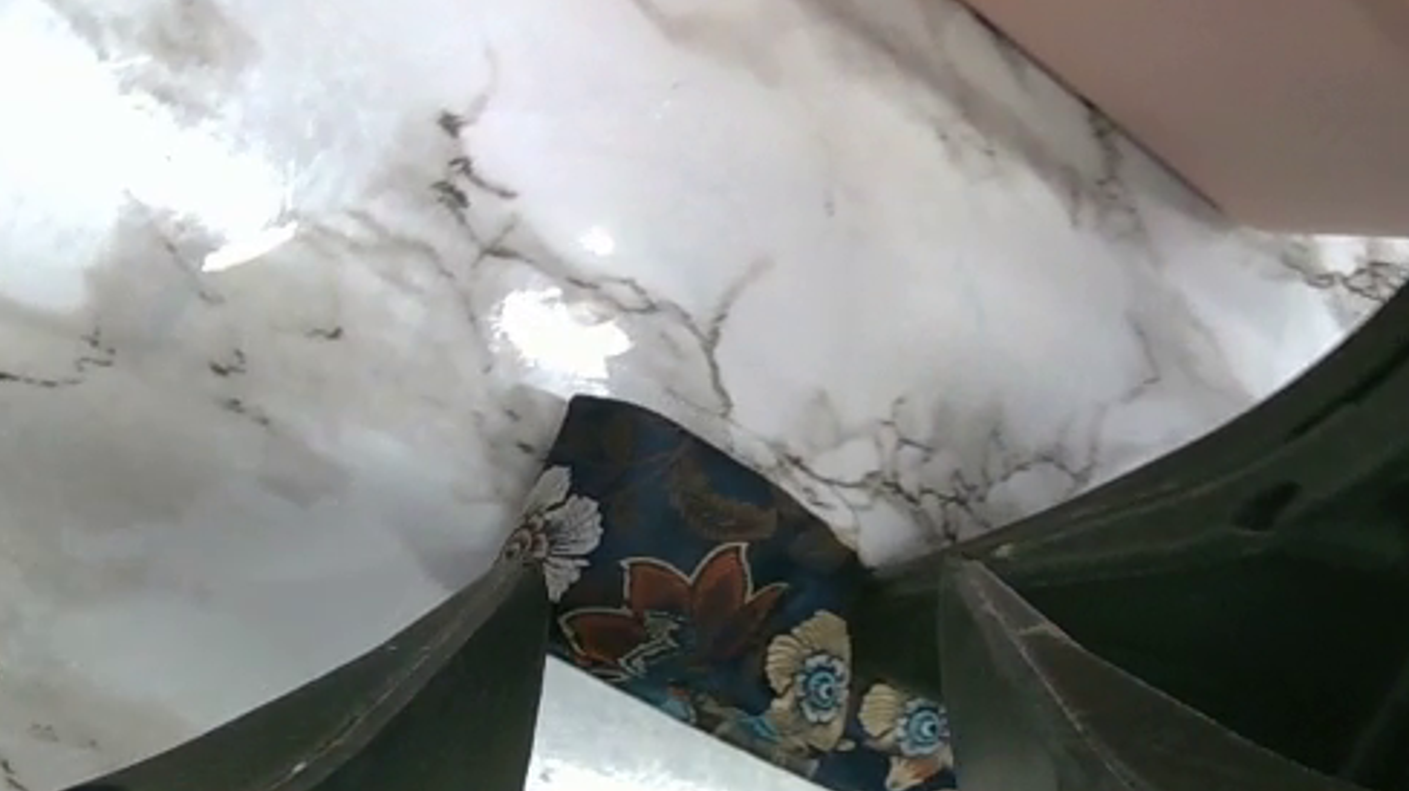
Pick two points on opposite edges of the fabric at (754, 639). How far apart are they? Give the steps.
Physical size ≈ 4.0 cm
Endpoints: (707, 731), (816, 521)
Size in pixels = √((816 − 707)² + (731 − 521)²) = 237 px
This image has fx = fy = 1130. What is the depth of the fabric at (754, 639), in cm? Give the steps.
Depth = focal length × physical size ÷ size in pixels = 1130 × 4.0 ÷ 237 = 19.1 cm
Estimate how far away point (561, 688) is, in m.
0.184
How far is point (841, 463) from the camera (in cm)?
20.8
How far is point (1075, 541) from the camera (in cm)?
17.3
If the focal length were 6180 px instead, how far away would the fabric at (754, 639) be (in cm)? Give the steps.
Depth = focal length × physical size ÷ size in pixels = 6180 × 4.0 ÷ 237 = 104.3 cm
